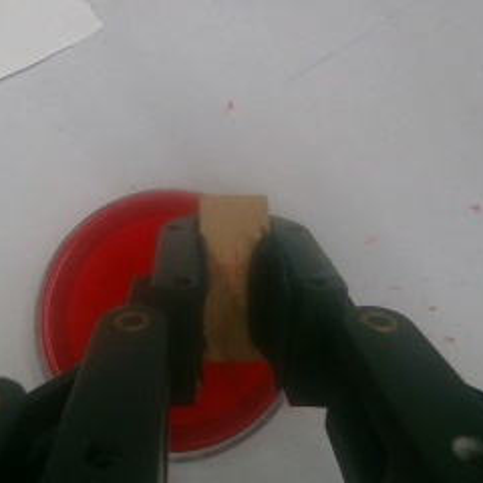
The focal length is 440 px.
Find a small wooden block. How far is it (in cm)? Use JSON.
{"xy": [232, 216], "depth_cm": 9.8}
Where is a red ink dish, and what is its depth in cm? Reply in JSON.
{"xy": [105, 256], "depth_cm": 13.3}
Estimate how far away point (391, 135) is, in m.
0.173
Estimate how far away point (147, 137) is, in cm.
16.2
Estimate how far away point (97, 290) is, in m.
0.130
